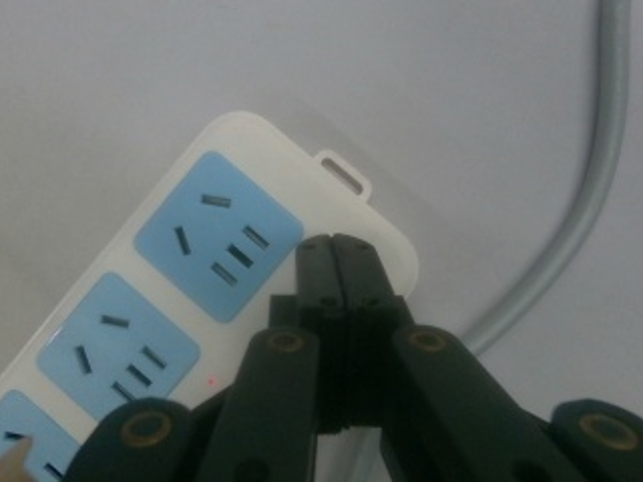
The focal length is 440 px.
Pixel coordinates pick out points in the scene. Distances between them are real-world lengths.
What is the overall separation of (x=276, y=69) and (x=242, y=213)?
0.057m

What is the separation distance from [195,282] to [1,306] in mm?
82

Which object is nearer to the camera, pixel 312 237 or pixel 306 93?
pixel 312 237

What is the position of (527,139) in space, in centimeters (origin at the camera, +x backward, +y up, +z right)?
(-14.3, 3.2, 6.5)

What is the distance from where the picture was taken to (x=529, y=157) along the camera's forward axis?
143 mm

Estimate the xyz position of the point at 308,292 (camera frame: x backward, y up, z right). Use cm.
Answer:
(-8.0, -0.9, -0.2)

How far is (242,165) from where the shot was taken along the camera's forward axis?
11.4 centimetres

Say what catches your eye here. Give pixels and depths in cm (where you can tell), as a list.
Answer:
- strip (169,292): 11.3 cm
- switch (342,173)
- end socket (220,235): 11.3 cm

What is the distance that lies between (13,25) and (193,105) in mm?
69

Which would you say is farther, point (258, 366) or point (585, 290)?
point (585, 290)

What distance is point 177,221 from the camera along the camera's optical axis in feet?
0.371

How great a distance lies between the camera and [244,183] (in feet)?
0.373

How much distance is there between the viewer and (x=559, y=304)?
14.3cm

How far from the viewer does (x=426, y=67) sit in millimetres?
142

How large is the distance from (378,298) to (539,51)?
11.2 cm

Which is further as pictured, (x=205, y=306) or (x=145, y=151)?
(x=145, y=151)

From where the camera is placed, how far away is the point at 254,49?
14.2 centimetres

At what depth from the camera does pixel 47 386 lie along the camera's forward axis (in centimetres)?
11.2
